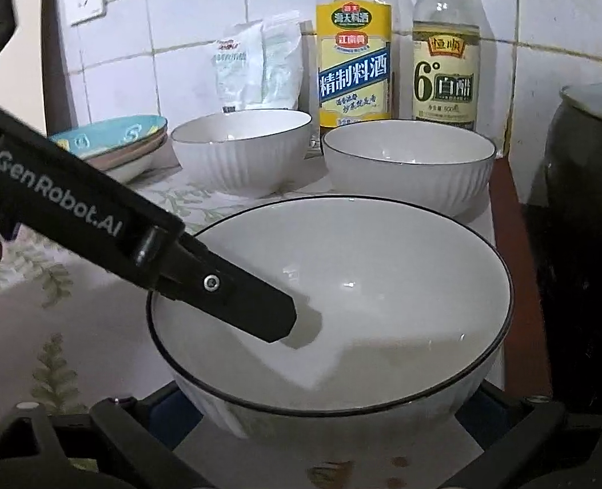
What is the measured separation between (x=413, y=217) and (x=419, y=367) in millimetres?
58

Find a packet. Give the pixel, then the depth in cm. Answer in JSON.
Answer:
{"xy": [260, 64], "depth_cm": 45.0}

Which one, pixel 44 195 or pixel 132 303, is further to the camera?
pixel 132 303

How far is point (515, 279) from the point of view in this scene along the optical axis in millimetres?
225

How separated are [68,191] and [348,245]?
0.394 feet

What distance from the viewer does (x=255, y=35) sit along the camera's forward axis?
17.49 inches

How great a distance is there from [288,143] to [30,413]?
270mm

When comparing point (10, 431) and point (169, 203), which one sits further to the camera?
point (169, 203)

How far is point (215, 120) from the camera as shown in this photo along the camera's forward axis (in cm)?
39.1

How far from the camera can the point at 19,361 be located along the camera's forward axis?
19.0 cm

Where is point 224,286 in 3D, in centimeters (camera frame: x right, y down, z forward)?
(-2.0, 1.1, 11.2)

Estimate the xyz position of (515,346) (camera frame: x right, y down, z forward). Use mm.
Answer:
(100, 46, 177)

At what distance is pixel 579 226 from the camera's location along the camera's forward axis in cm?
22.9

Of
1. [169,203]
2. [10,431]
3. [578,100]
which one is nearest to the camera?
[10,431]

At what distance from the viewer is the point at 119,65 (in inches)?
21.75

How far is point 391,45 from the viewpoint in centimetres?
37.9

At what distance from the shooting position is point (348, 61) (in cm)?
38.9

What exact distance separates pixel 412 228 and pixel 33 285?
25.6 centimetres
